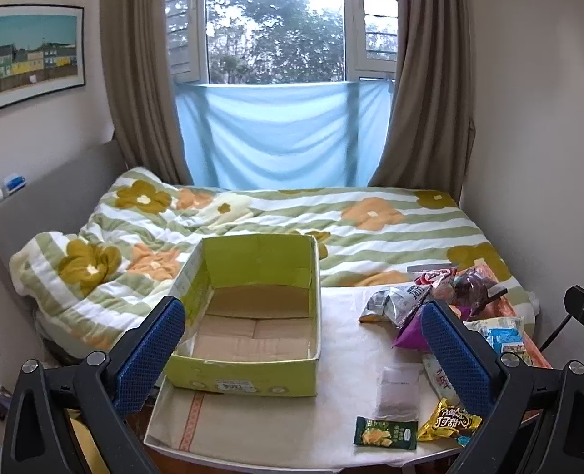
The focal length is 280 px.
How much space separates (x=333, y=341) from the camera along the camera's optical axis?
1.660 feet

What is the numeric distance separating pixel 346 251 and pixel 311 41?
1.248 metres

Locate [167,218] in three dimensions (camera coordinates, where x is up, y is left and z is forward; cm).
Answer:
(8.3, 60.4, 126.2)

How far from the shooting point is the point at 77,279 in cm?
79.3

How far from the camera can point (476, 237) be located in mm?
1028

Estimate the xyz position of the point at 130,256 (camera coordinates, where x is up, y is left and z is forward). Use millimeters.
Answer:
(-87, 649, 993)

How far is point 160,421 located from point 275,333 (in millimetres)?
279

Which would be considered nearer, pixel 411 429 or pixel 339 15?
pixel 411 429

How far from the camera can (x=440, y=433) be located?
284 mm

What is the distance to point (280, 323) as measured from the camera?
1.772 ft

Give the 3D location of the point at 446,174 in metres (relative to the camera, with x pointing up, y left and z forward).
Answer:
(0.368, -0.928, 1.474)

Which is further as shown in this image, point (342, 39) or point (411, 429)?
point (342, 39)

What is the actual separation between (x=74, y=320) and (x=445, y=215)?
5.351ft

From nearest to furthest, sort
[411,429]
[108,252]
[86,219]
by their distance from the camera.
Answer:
[411,429], [108,252], [86,219]

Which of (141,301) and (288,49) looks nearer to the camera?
(141,301)

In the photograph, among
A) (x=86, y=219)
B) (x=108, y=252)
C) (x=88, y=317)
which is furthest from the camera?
(x=86, y=219)

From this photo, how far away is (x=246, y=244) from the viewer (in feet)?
1.996

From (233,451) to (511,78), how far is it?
5.194ft

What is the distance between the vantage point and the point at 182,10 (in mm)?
1234

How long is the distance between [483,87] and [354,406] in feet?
5.133

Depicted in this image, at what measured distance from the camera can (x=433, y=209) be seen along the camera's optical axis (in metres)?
1.273

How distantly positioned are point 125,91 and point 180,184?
2.393 feet

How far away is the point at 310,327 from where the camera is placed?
52.5 cm
